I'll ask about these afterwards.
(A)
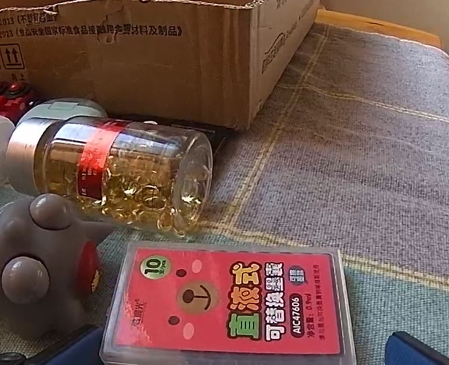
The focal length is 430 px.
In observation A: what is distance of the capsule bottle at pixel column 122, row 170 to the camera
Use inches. 6.7 inches
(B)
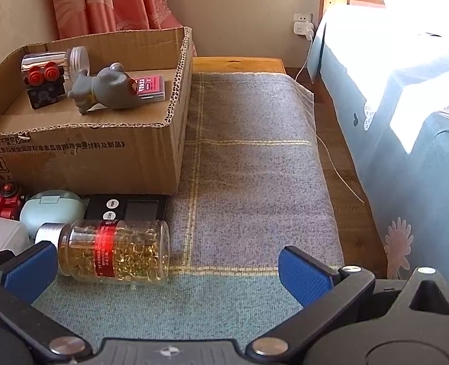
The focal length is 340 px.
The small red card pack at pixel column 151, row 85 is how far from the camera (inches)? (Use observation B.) 15.7 inches
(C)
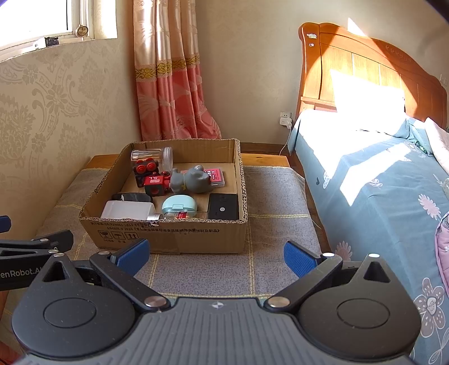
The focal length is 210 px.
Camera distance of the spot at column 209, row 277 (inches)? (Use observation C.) 11.3 inches
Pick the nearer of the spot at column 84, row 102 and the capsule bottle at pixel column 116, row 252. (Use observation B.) the capsule bottle at pixel column 116, row 252
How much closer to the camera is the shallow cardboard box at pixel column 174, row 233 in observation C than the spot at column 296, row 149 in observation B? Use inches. 3.1 inches
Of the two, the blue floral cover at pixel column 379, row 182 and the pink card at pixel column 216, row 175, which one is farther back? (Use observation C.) the blue floral cover
